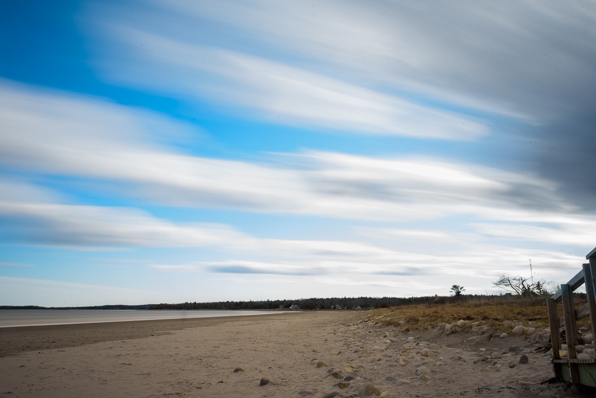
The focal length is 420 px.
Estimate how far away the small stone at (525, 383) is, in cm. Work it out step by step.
Opposite edges: (517, 382), (535, 384)
Physical size: about 36.8 cm
Apparent size = sqrt((535 - 517)^2 + (384 - 382)^2) = 18 px
Depth = focal length * physical size / apparent size = 420 * 36.8 / 18 = 858.7 cm
